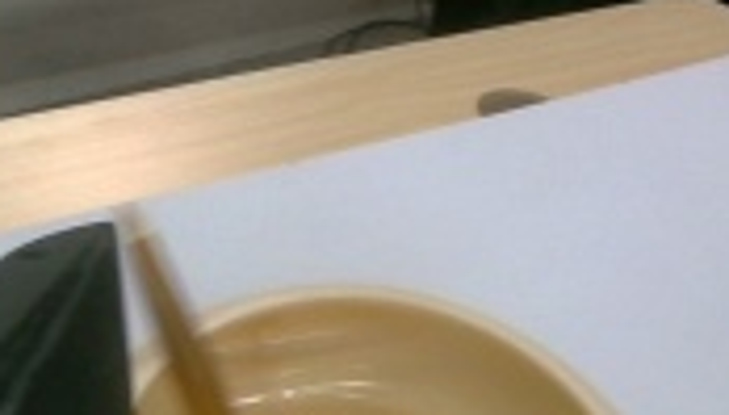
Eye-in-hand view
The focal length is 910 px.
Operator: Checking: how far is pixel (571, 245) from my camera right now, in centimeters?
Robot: Around 35.1 cm
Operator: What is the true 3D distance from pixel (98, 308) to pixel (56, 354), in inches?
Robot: Around 0.5 in
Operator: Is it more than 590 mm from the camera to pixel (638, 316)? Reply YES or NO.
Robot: NO
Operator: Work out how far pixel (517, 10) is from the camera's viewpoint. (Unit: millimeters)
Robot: Around 1488 mm
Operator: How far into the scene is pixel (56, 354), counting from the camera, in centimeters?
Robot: Around 7.9 cm
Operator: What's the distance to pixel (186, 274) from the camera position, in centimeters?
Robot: Around 30.5 cm
